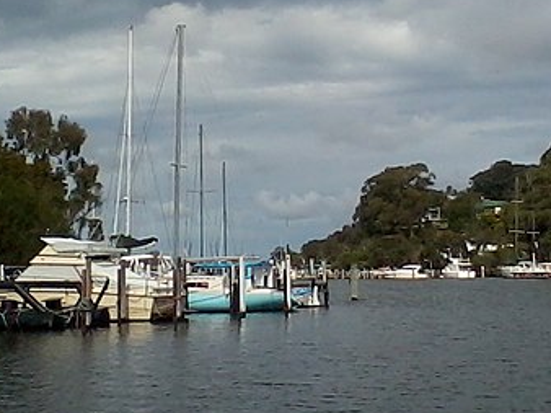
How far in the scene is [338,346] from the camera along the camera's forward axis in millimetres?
52796

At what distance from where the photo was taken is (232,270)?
7157cm

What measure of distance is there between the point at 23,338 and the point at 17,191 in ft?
81.4

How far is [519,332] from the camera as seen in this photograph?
6236 centimetres

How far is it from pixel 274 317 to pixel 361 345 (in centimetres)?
1991

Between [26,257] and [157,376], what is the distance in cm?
4085

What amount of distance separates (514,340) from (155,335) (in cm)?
1385

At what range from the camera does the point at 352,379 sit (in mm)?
38716

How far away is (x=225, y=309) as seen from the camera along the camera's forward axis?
6993 centimetres

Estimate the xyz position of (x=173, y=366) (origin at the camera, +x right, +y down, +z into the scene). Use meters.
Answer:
(-2.95, 4.64, 42.58)

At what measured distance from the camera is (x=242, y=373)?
134 ft

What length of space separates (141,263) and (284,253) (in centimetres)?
1186

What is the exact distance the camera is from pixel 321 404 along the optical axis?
32.7 m

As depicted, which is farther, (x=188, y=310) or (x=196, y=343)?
(x=188, y=310)

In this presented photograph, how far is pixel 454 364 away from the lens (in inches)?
1712

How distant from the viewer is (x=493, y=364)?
1708 inches

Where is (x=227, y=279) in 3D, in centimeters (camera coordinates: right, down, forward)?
(-240, 367, 7334)

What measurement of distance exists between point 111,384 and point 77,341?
15.2 m

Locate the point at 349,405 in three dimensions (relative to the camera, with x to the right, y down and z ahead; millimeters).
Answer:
(1639, 4384, 32249)
